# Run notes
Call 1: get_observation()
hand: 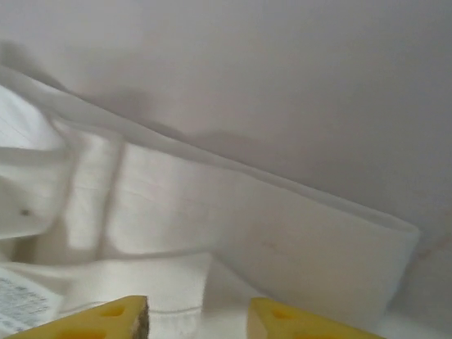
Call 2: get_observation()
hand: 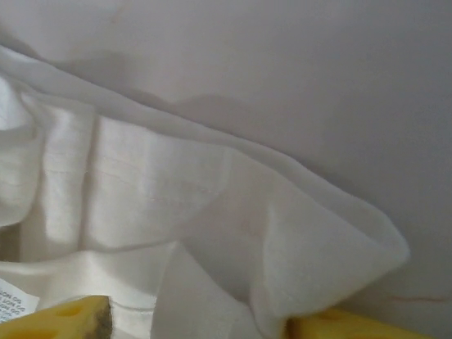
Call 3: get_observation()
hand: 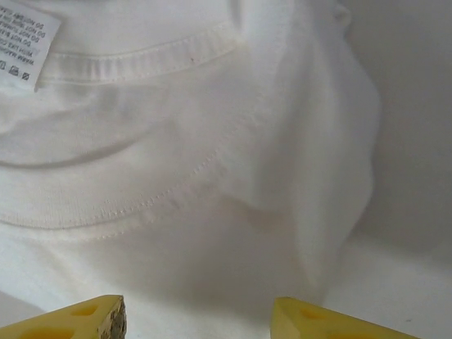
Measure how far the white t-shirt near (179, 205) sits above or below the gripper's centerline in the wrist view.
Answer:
Up: 0.9 cm
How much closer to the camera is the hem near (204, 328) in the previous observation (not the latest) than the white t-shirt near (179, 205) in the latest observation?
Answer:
5.3 cm
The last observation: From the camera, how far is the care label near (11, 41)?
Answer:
16.1 cm
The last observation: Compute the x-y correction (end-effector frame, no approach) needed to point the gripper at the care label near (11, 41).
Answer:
Left: 9.5 cm, then up: 7.0 cm
